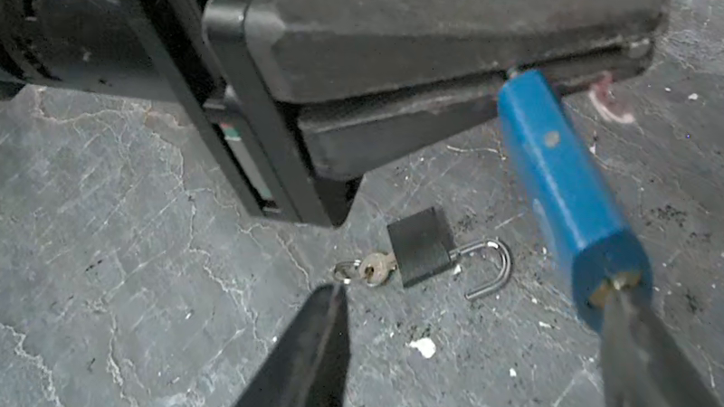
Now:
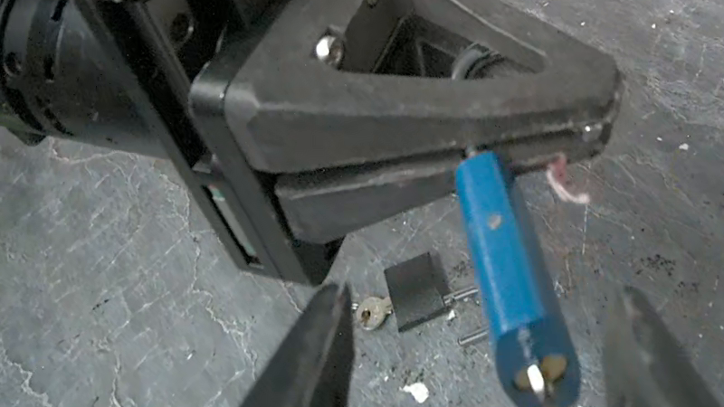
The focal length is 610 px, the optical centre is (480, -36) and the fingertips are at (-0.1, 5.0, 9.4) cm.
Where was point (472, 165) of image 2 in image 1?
[517, 86]
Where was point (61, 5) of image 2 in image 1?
out of view
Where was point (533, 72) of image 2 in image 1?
out of view
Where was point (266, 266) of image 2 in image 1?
[283, 209]
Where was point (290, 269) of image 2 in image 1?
[309, 211]
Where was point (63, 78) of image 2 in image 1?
[47, 14]
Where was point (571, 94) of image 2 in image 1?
[619, 7]
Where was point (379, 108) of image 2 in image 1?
[416, 27]
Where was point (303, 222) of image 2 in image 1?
[328, 158]
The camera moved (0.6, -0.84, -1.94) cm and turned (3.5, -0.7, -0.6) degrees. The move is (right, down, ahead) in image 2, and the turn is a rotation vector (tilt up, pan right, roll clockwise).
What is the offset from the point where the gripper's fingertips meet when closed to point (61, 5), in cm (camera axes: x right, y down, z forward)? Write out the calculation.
Same point in image 1: out of view, so can't triangulate
Depth ≈ 15.8 cm
Right of the camera = (x − centre x) × depth ÷ focal length = (61 − 480) × 15.8 ÷ 610 = -10.9 cm
Down from the camera = (y − centre y) × depth ÷ focal length = (5 − (-36)) × 15.8 ÷ 610 = 1.1 cm
From the fingertips = (right, down, depth) − fingertips = (-10.9, 1.1, 15.8) − (-0.1, 5.0, 9.4) = (-10.8, -3.9, 6.4) cm
Between the fingers? no
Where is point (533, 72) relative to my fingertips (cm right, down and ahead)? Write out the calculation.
Same point in image 1: out of view, so can't triangulate
Depth ≈ 13.8 cm
Right of the camera = (x − centre x) × depth ÷ focal length = (533 − 480) × 13.8 ÷ 610 = 1.2 cm
Down from the camera = (y − centre y) × depth ÷ focal length = (72 − (-36)) × 13.8 ÷ 610 = 2.4 cm
From the fingertips = (right, down, depth) − fingertips = (1.2, 2.4, 13.8) − (-0.1, 5.0, 9.4) = (1.3, -2.6, 4.4) cm
Between the fingers? no
